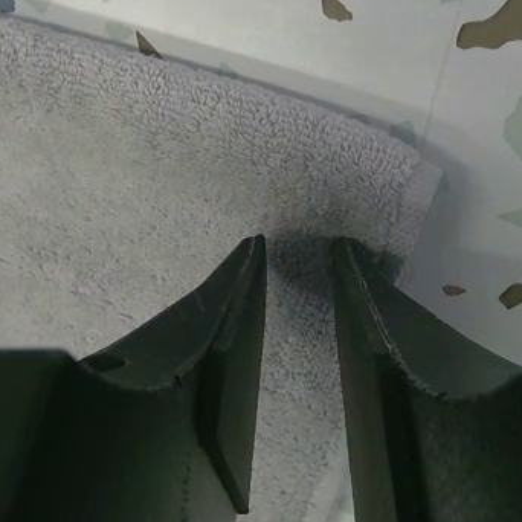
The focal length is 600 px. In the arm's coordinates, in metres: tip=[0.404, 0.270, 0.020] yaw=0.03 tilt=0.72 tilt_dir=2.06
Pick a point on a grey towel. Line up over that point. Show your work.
Grey towel: pixel (22, 185)
Where the gripper would land: (305, 246)
Gap right in the image ≈ -0.093 m
Gap up in the image ≈ 0.008 m
Image right, in the arm's axes = (cos(yaw), sin(yaw)) = (cos(0.03), sin(0.03)) = (1.000, 0.030)
Image up, in the arm's axes = (-sin(yaw), cos(yaw)) = (-0.030, 1.000)
Move = gap right × image right + gap up × image up = -0.093 × (1.000, 0.030) + 0.008 × (-0.030, 1.000) = (-0.093, 0.005) m
New position = tip + move = (0.404, 0.270) + (-0.093, 0.005) = (0.311, 0.275) m
Distance to move = √((-0.093)² + 0.005²) = 0.093 m
Lined up before the move (within 0.02 m)? 0.093 ≥ 0.02, so no
